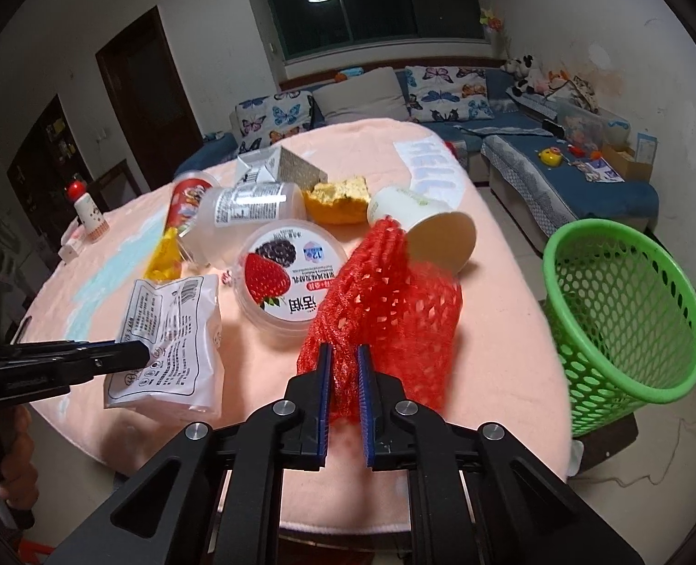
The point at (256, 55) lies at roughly 160.0 centimetres from the camera.
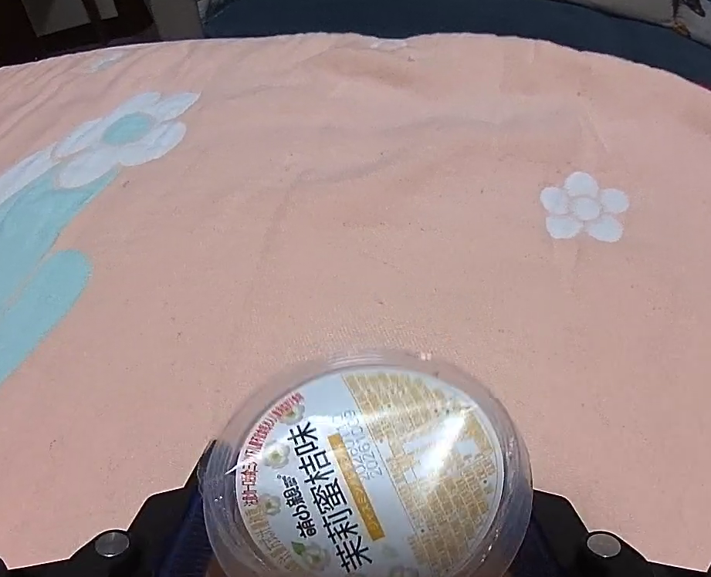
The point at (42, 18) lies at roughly 213.1 centimetres from the camera.
